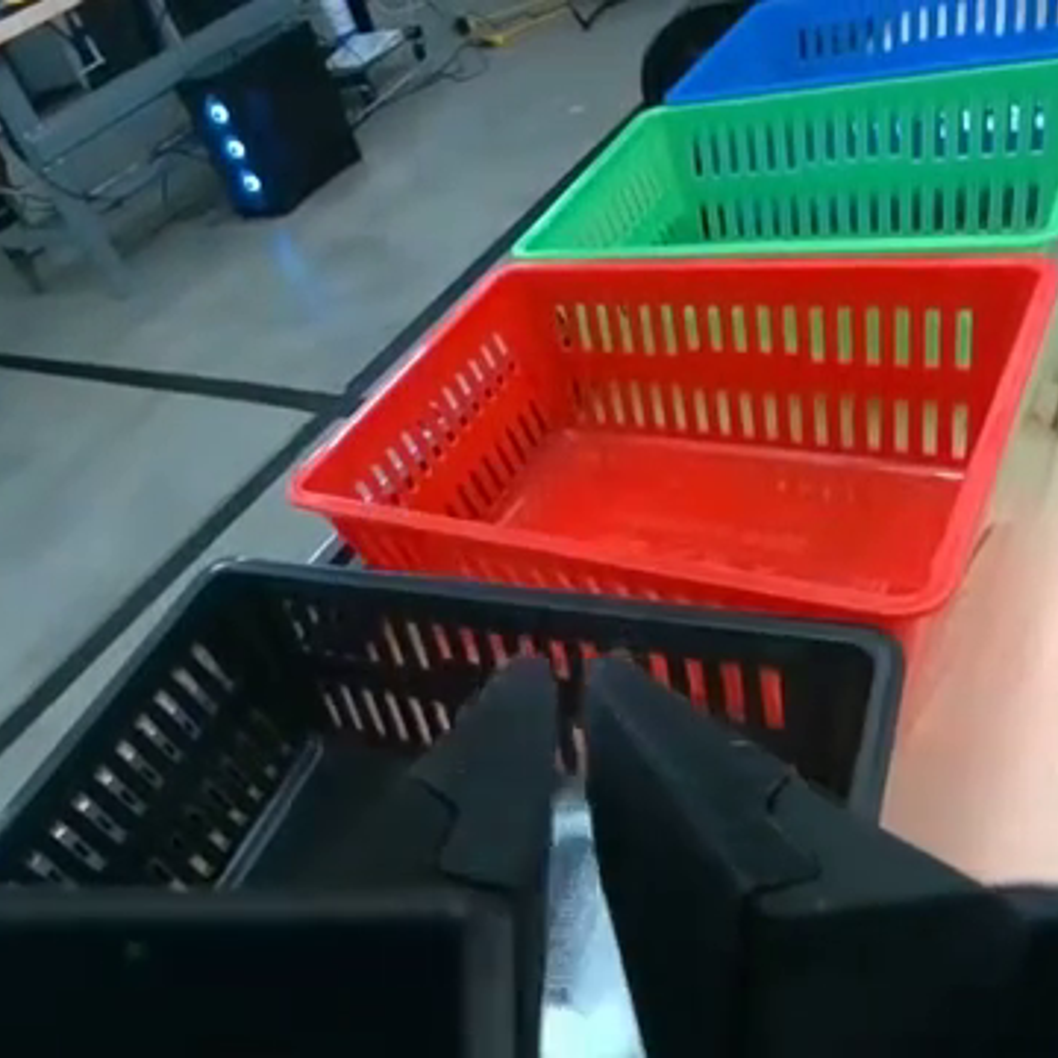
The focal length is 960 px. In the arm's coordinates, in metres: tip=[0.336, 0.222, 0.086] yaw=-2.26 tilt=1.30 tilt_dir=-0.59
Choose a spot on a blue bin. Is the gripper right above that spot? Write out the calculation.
Blue bin: pixel (794, 45)
Where the gripper would land: below the picture
Gap right in the picture ≈ 0.120 m
Gap up in the picture ≈ 0.384 m
Picture right, in the arm's axes = (cos(yaw), sin(yaw)) = (cos(-2.26), sin(-2.26)) = (-0.636, -0.772)
Picture up, in the arm's axes = (-sin(yaw), cos(yaw)) = (0.772, -0.636)
Move = gap right * picture right + gap up * picture up = 0.120 * (-0.636, -0.772) + 0.384 * (0.772, -0.636) = (0.220, -0.337) m
Target = tip + move = (0.336, 0.222) + (0.220, -0.337) = (0.556, -0.115) m
Distance to move = sqrt(0.220^2 + (-0.337)^2) = 0.402 m
Lined up (within 0.02 m)? 0.402 >= 0.02, so no
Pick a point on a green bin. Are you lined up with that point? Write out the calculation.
Green bin: pixel (912, 163)
Where the gripper would land: below the picture
Gap right in the picture ≈ 0.122 m
Gap up in the picture ≈ 0.252 m
Picture right, in the arm's axes = (cos(yaw), sin(yaw)) = (cos(-2.26), sin(-2.26)) = (-0.636, -0.772)
Picture up, in the arm's axes = (-sin(yaw), cos(yaw)) = (0.772, -0.636)
Move = gap right * picture right + gap up * picture up = 0.122 * (-0.636, -0.772) + 0.252 * (0.772, -0.636) = (0.117, -0.254) m
Target = tip + move = (0.336, 0.222) + (0.117, -0.254) = (0.453, -0.032) m
Distance to move = sqrt(0.117^2 + (-0.254)^2) = 0.280 m
Lined up (within 0.02 m)? 0.280 >= 0.02, so no
